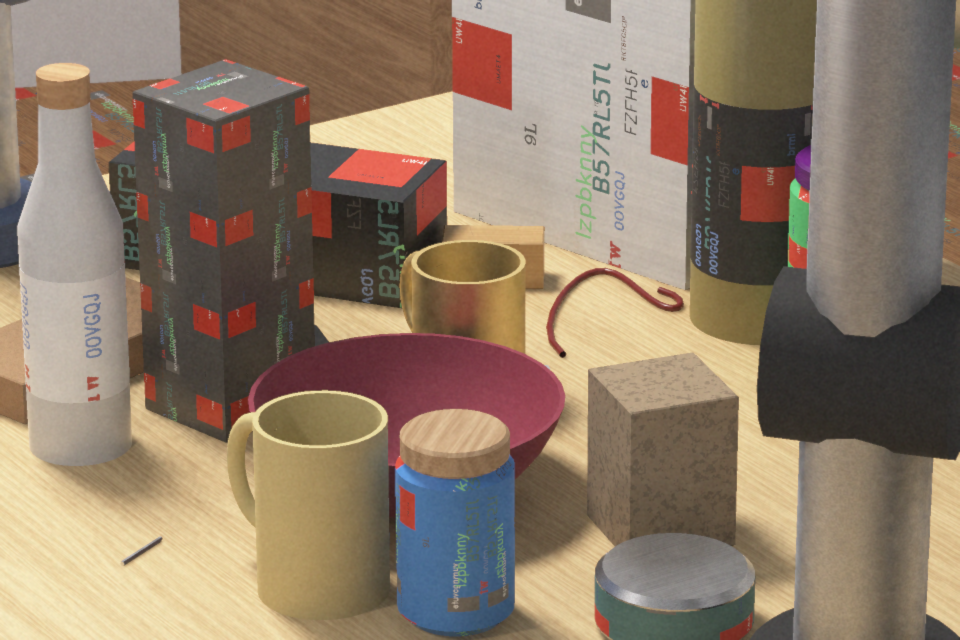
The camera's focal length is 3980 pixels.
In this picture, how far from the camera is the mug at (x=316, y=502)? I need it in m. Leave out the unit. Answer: 2.10
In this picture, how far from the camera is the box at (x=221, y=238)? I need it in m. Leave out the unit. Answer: 2.28
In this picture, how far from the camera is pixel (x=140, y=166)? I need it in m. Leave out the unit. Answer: 2.31
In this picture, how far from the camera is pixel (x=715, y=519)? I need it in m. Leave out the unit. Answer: 2.19
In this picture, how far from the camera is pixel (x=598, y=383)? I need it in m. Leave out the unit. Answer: 2.19
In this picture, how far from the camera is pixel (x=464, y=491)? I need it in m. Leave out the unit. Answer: 2.07
